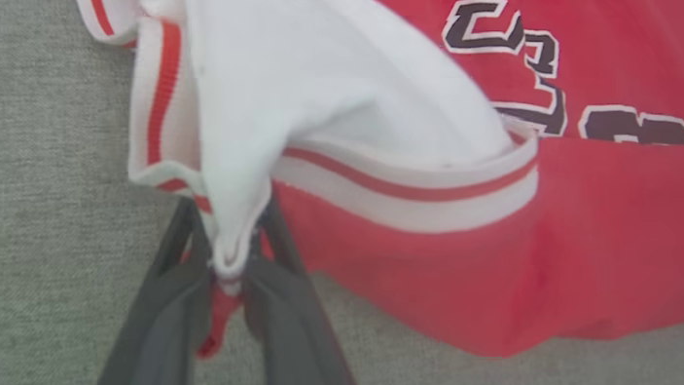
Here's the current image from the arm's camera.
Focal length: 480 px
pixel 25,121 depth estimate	129 mm
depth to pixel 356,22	110 mm
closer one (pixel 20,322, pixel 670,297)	pixel 20,322
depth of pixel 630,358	221 mm
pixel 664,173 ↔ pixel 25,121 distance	245 mm
